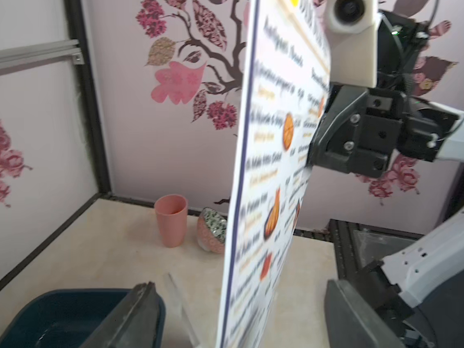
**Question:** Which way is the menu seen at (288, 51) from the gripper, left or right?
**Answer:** right

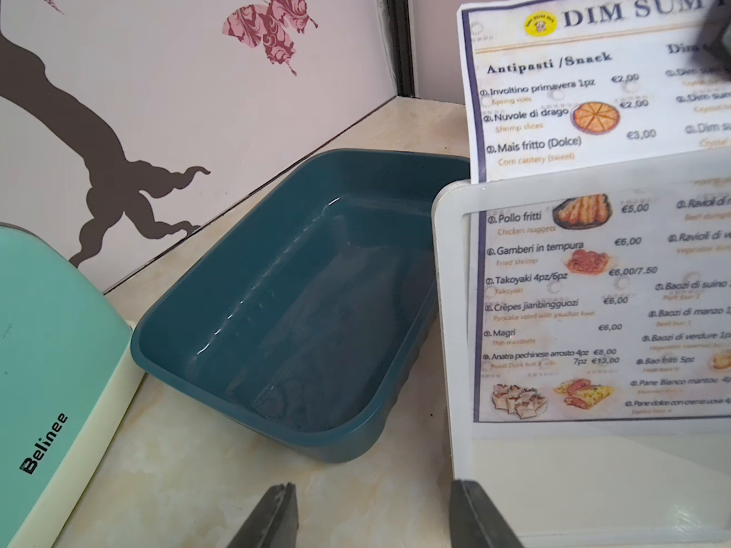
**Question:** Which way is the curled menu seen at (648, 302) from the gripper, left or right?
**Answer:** right

